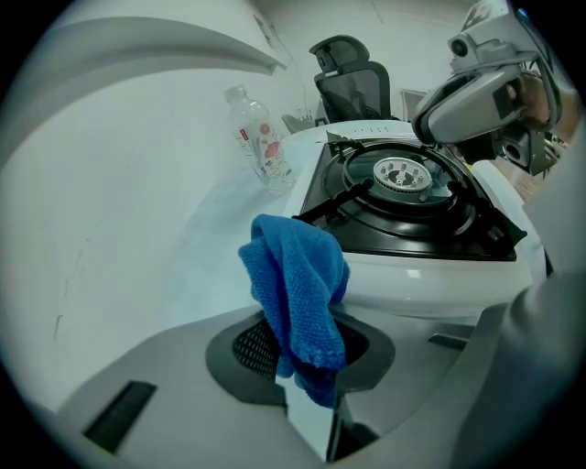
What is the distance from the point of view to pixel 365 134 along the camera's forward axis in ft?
0.669

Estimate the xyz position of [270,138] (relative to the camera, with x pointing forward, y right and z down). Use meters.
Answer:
(0.229, -0.043, -0.177)

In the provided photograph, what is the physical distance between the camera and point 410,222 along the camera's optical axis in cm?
9.6

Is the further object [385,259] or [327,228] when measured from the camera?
[327,228]

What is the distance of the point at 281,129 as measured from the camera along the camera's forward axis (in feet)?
4.355

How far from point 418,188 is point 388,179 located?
34 mm

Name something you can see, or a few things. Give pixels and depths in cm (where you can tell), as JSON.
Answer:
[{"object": "burner", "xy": [400, 173], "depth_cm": 13.4}, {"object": "portable stove", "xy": [430, 270]}, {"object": "blue cloth", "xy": [298, 294], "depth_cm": 6.6}]

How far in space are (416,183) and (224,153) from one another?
0.778 metres

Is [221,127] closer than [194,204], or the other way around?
[194,204]

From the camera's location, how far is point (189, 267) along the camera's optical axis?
28.9cm

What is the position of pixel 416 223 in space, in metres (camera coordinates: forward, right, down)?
(0.093, 0.102, -0.007)

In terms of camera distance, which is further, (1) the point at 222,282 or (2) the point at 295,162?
(2) the point at 295,162

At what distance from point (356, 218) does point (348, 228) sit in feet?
0.042

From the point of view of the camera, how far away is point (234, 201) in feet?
1.274

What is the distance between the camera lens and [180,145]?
382mm

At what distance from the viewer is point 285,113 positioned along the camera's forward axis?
4.788 ft

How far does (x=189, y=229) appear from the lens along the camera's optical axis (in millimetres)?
401
